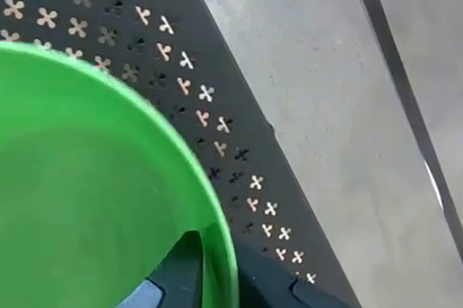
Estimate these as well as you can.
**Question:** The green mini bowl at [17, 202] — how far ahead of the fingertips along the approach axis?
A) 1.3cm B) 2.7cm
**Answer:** B)

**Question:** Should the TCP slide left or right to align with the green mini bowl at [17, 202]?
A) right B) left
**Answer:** B)

